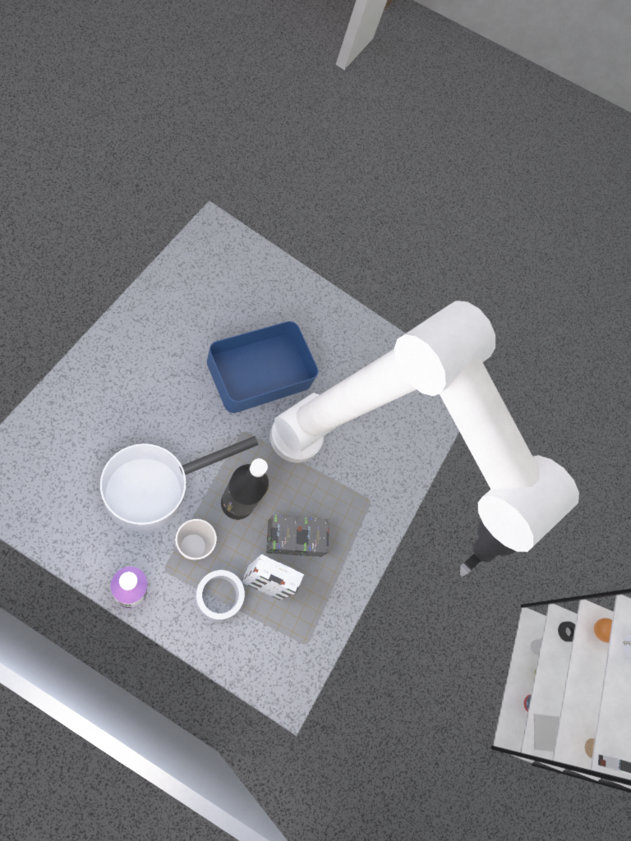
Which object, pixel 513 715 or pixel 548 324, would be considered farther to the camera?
pixel 548 324

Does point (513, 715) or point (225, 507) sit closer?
point (225, 507)

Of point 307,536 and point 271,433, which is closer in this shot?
point 307,536

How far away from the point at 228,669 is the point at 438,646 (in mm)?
1218

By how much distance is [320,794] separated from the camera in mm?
2058

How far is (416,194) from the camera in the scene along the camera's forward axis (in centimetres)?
303.5

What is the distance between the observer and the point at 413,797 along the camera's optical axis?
2123mm

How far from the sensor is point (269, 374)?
156.4cm

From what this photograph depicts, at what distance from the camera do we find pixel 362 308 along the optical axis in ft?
5.58

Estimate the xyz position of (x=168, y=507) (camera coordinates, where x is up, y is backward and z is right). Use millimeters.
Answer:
(-191, -1395, -322)

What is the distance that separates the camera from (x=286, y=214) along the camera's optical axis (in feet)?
9.21

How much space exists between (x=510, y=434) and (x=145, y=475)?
0.84 meters

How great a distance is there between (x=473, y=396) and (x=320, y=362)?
2.565ft

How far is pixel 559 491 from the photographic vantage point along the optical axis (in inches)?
34.64

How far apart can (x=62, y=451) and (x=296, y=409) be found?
0.52m

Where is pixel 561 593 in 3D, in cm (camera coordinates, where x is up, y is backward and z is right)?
(-68.0, -250.9, 96.7)

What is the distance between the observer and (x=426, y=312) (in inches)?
110.76
